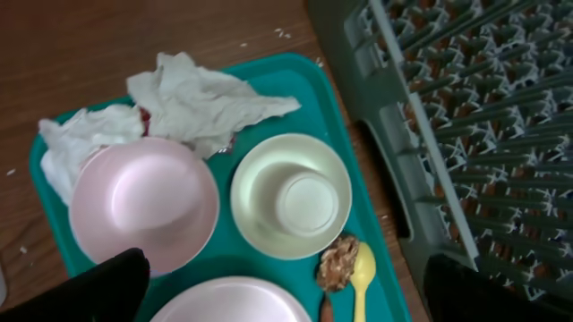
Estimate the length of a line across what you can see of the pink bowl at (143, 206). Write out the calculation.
True size ≈ 11.6 cm
Edges: (75, 188), (215, 220)
Size in pixels = √((215 − 75)² + (220 − 188)²) = 144 px
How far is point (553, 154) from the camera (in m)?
0.374
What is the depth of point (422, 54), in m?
0.342
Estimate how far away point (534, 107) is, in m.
0.374
